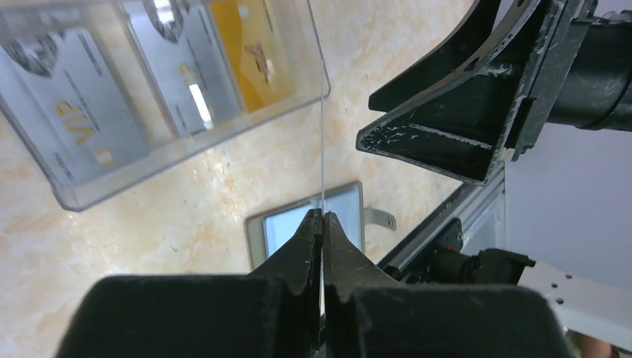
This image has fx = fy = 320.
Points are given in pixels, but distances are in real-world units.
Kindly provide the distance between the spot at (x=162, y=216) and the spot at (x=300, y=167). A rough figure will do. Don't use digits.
six inches
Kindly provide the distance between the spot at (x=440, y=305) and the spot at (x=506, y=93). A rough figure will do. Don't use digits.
six inches
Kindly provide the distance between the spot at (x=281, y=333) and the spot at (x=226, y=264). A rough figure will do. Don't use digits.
eleven inches
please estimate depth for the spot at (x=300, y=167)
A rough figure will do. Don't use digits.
thirteen inches
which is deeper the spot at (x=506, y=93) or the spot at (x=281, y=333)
the spot at (x=506, y=93)
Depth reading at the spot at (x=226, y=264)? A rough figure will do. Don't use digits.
twelve inches
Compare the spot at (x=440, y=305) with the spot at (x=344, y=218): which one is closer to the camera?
the spot at (x=440, y=305)
